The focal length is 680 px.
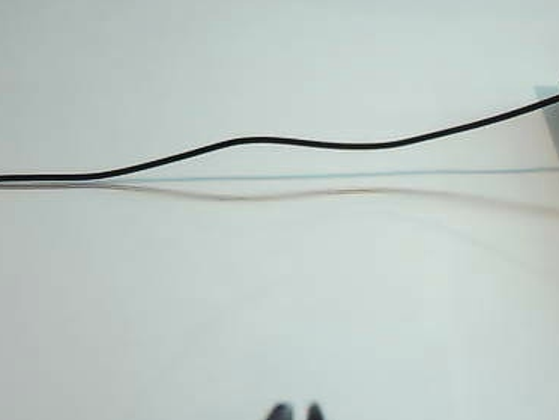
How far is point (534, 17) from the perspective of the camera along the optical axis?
0.541 metres

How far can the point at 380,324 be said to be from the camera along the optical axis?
291 millimetres

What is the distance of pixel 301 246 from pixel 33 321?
0.119 metres

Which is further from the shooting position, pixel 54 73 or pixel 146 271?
pixel 54 73

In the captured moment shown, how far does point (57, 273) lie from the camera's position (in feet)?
1.088

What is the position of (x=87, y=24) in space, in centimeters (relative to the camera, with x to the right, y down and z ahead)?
(-15.3, -15.0, 56.5)

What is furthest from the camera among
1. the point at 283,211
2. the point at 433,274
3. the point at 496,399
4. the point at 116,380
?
the point at 283,211

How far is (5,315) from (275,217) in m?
0.127

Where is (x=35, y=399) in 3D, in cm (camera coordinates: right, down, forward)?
(-9.0, 7.0, 27.6)

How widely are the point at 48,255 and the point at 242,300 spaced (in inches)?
3.92

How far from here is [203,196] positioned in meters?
0.371

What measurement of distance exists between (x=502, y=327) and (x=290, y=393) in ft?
0.305

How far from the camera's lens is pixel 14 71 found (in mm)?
501

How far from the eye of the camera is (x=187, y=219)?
35.6 cm

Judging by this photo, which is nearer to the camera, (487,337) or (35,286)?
(487,337)

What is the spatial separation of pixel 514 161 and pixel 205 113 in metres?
0.195

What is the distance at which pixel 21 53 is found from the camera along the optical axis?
524mm

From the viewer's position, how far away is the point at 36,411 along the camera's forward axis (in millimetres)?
272

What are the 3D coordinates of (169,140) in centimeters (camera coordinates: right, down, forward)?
(-6.5, -4.2, 41.7)

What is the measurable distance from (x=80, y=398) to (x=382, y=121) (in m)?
0.237

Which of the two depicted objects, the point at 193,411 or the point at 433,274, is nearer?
the point at 193,411

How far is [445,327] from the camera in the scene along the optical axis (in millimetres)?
287

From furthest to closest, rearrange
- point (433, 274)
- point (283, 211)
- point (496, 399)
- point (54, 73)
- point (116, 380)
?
point (54, 73) > point (283, 211) > point (433, 274) > point (116, 380) > point (496, 399)
